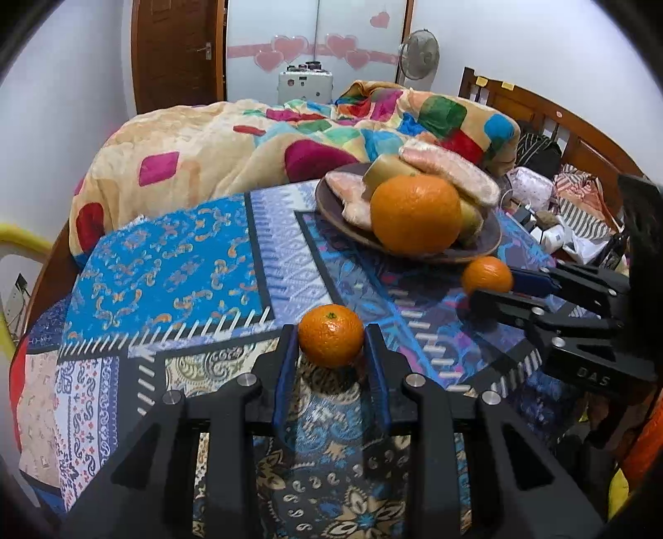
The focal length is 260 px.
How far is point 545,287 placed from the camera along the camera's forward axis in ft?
0.436

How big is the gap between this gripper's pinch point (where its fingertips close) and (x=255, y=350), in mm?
49

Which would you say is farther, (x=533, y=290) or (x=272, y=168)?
(x=272, y=168)

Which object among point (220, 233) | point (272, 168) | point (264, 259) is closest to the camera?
point (264, 259)

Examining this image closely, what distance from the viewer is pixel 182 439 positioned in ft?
0.165

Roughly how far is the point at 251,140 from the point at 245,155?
61mm

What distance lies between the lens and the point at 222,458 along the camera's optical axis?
0.044 meters

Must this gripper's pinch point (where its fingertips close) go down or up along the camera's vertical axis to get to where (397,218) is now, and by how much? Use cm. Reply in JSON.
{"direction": "up", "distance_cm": 6.4}

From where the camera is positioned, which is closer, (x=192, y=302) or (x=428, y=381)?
(x=428, y=381)

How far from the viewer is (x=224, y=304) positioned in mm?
164

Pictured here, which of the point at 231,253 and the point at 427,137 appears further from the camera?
the point at 427,137

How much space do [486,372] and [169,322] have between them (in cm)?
21.4

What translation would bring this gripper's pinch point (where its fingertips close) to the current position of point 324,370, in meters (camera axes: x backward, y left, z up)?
(-0.004, 0.004, -0.023)

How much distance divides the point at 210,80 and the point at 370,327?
263.5 centimetres

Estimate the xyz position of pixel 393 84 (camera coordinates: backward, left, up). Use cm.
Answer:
(-88.4, -26.9, 80.2)

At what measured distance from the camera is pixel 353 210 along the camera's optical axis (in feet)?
0.679

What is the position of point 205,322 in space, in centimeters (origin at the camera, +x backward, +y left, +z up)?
(-15.2, 8.4, -3.7)

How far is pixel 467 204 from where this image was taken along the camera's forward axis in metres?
0.192

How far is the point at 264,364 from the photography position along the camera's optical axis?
88mm

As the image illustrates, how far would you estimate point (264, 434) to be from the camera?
6.5cm

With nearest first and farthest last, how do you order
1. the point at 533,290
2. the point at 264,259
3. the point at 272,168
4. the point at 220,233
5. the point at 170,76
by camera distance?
the point at 533,290, the point at 264,259, the point at 220,233, the point at 272,168, the point at 170,76

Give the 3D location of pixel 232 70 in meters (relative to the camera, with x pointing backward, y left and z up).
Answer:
(-1.350, 0.731, 1.445)

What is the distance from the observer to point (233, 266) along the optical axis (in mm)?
191

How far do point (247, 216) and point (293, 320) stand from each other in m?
0.133

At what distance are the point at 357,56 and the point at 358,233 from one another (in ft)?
7.044

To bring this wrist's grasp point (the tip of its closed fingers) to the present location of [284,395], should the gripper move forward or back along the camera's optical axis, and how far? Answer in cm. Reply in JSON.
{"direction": "back", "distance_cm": 5.3}

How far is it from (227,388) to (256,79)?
6.816ft
